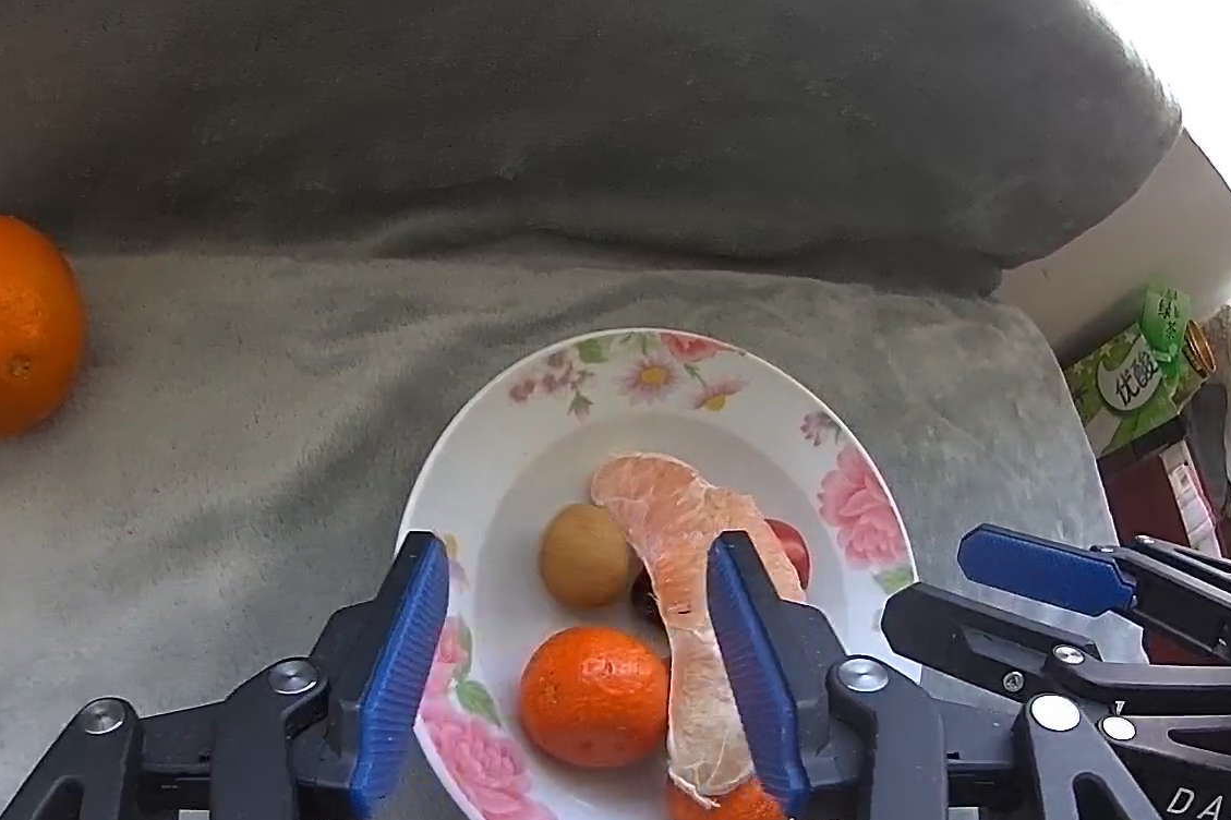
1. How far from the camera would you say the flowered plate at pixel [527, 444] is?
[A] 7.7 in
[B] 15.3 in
[A] 7.7 in
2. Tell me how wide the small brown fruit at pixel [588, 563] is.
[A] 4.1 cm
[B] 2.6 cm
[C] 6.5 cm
[B] 2.6 cm
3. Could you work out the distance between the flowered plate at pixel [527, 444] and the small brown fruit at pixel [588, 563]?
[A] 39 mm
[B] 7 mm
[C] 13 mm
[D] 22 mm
[A] 39 mm
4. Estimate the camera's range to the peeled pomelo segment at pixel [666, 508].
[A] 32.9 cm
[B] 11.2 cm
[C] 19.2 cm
[C] 19.2 cm
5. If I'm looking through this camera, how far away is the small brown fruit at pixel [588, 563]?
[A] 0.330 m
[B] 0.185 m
[B] 0.185 m
